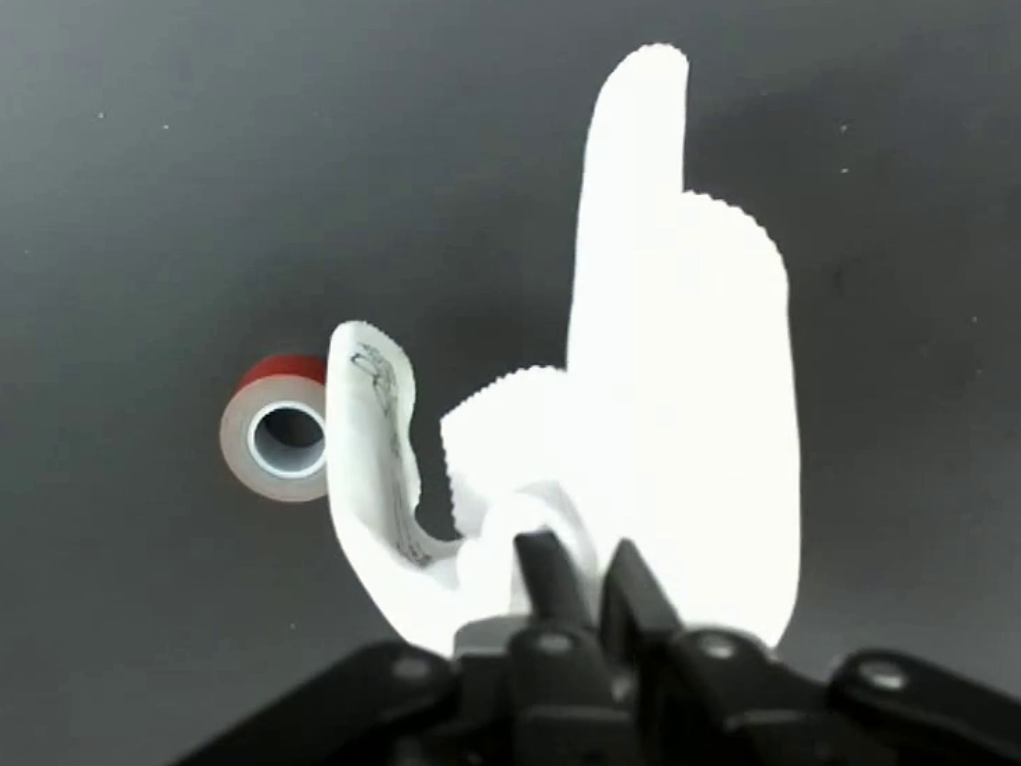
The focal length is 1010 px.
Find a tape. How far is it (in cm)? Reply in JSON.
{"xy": [270, 425], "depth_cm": 38.8}
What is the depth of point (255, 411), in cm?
37.5
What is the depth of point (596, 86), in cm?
34.2
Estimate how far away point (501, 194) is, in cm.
35.9
